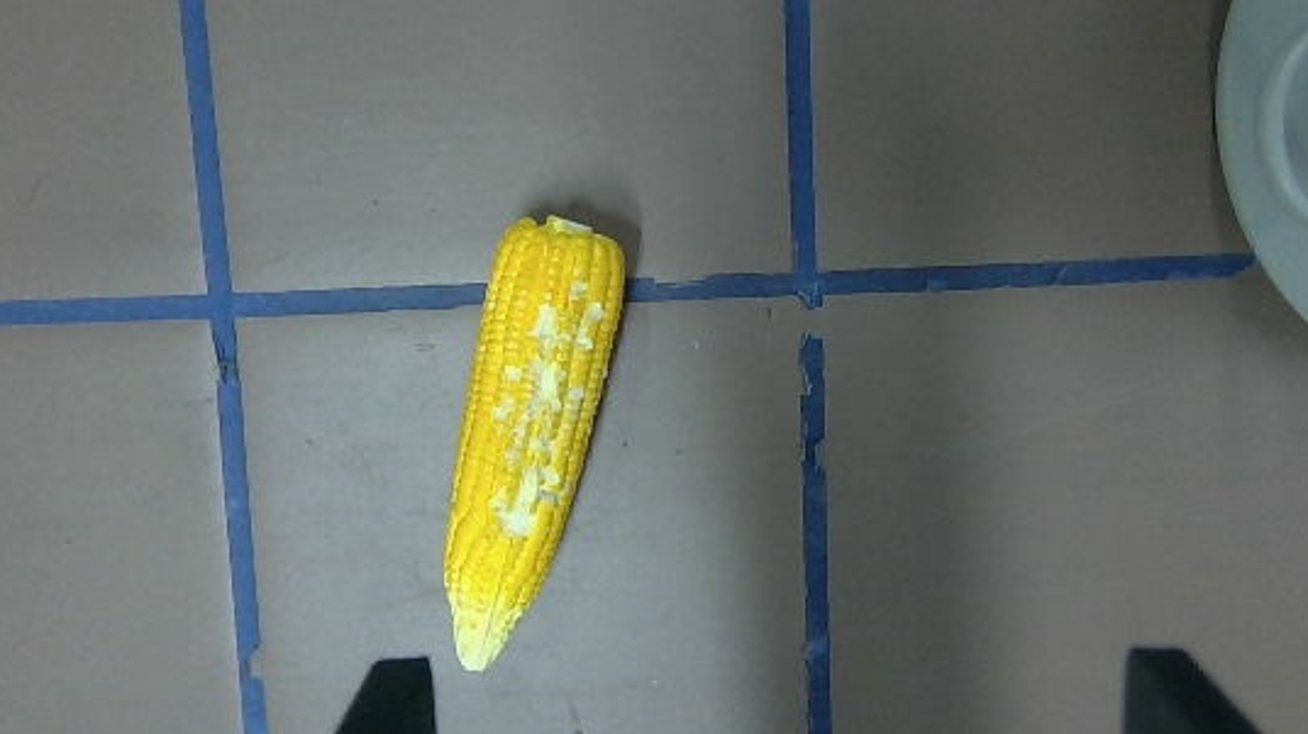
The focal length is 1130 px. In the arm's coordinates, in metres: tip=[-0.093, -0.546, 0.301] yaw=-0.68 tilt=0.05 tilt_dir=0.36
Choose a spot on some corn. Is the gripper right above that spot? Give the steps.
Corn: pixel (555, 293)
Spot straight below the gripper: (700, 363)
Error right in the image ≈ -0.054 m
Error up in the image ≈ 0.033 m
Image right, in the arm's axes = (cos(yaw), sin(yaw)) = (cos(-0.68), sin(-0.68)) = (0.778, -0.629)
Image up, in the arm's axes = (-sin(yaw), cos(yaw)) = (0.629, 0.778)
Move = error right * image right + error up * image up = -0.054 * (0.778, -0.629) + 0.033 * (0.629, 0.778) = (-0.021, 0.060) m
Goal = tip + move = (-0.093, -0.546) + (-0.021, 0.060) = (-0.114, -0.486) m
Distance to move = sqrt((-0.021)^2 + 0.060^2) = 0.064 m
Lined up (within 0.02 m)? 0.064 >= 0.02, so no
